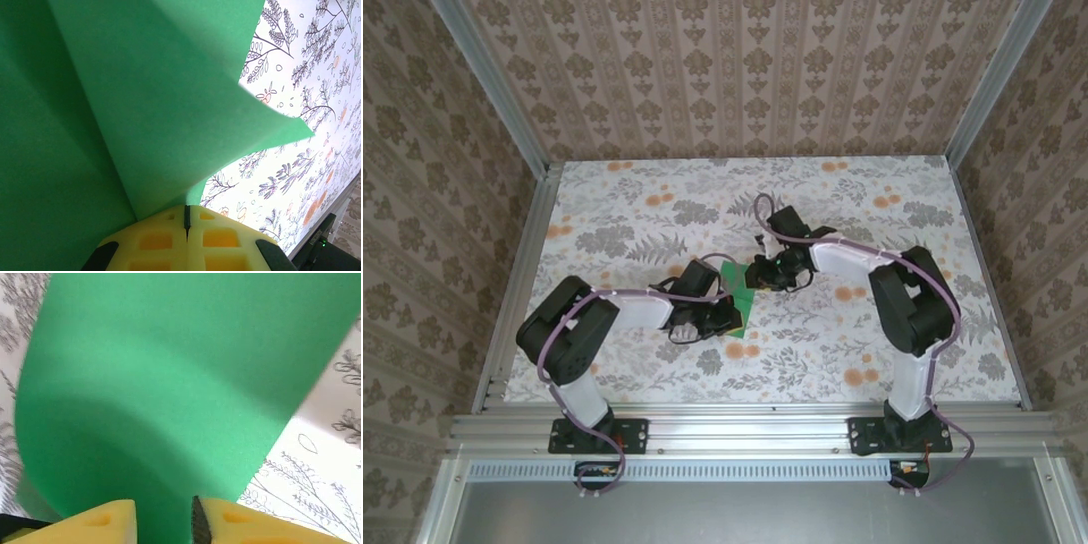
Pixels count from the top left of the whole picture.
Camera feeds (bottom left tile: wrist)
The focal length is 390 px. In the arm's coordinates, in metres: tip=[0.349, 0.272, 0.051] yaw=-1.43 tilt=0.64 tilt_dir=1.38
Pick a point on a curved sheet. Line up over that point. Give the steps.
Curved sheet: pixel (199, 358)
Going straight down, the gripper lands at: (237, 451)
Error right in the picture ≈ -0.014 m
Error up in the picture ≈ 0.029 m
Picture right, in the arm's axes = (cos(yaw), sin(yaw)) = (cos(-1.43), sin(-1.43)) = (0.140, -0.990)
Picture up, in the arm's axes = (-sin(yaw), cos(yaw)) = (0.990, 0.140)
Move = error right · picture right + error up · picture up = -0.014 · (0.140, -0.990) + 0.029 · (0.990, 0.140) = (0.027, 0.018) m
Target = tip + move = (0.349, 0.272) + (0.027, 0.018) = (0.376, 0.290) m
Length of the move = √(0.027² + 0.018²) = 0.032 m
Already lined up (within 0.02 m)? 0.032 ≥ 0.02, so no
